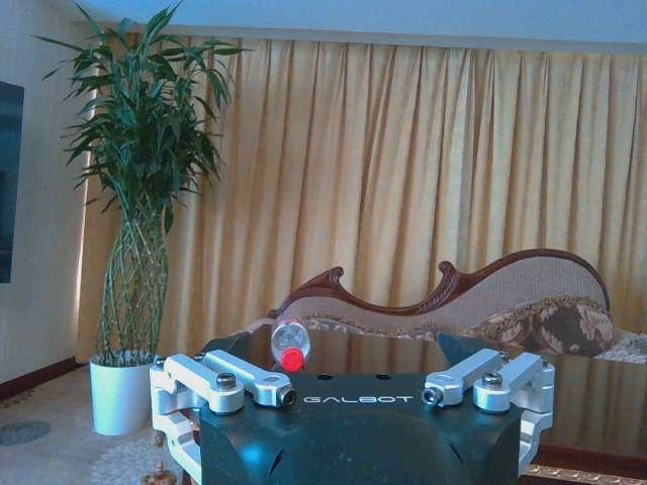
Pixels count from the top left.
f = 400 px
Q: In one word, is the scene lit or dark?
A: Lit
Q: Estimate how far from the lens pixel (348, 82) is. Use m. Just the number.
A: 2.60
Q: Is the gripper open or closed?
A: The gripper is open.
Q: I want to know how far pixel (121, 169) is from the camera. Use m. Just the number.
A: 1.91
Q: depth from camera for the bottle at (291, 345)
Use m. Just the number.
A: 0.60
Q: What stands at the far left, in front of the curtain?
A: A tall potted plant
